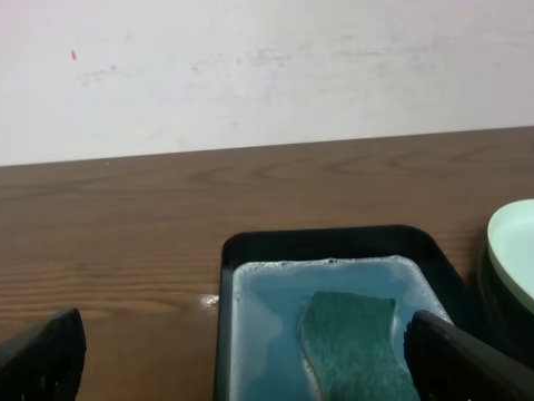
### Horizontal and vertical move so the jaws point at the sponge at x=354, y=341? Measure in millimetres.
Right 78 millimetres / down 129 millimetres.

### Along the tool's pointing axis, how far past the tip is the sponge at x=354, y=341? Measure in millimetres.
Approx. 115 millimetres.

